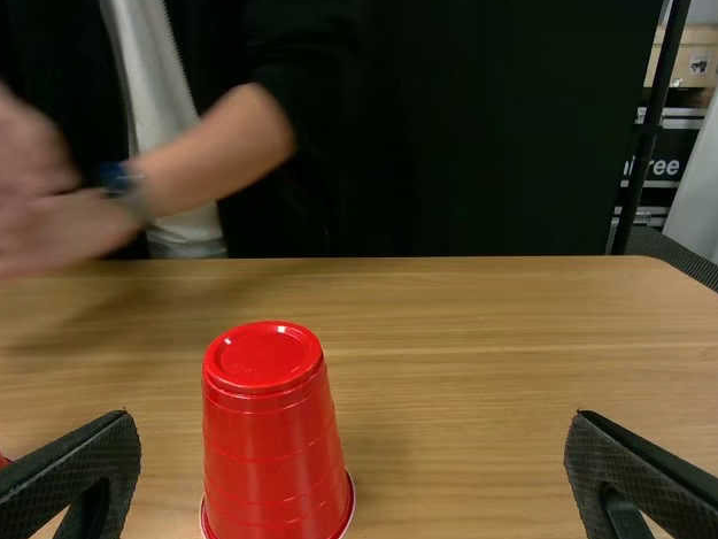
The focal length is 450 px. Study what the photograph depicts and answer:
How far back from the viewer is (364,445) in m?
0.325

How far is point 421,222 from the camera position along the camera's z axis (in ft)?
2.729

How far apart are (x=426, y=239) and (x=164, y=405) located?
0.591 m

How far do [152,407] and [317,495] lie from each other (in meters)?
0.195

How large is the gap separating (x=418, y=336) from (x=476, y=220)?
0.443 metres

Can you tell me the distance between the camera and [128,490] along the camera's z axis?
0.298ft

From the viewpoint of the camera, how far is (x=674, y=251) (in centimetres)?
186.0

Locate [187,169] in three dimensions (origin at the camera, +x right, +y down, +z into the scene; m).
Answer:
(-0.169, -0.099, 0.437)

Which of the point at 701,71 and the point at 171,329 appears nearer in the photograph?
the point at 171,329

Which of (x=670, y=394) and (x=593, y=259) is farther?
(x=593, y=259)

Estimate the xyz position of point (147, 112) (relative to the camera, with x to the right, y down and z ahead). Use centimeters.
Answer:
(-26.4, -19.7, 55.0)

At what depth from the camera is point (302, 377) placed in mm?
208

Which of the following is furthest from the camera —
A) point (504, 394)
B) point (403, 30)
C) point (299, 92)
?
point (403, 30)

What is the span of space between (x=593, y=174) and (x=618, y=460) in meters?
0.861

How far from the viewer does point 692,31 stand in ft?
6.858

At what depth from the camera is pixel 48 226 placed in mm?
371

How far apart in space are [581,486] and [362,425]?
0.269 metres

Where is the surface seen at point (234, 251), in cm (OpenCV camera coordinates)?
(-18.9, -2.8, 67.9)

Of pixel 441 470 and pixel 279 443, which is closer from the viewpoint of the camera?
pixel 279 443

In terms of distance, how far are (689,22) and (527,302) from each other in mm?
2356

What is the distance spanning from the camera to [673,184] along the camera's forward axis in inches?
87.21

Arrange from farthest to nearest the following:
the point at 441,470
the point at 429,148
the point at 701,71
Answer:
the point at 701,71 > the point at 429,148 > the point at 441,470

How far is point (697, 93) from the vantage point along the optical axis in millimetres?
2156
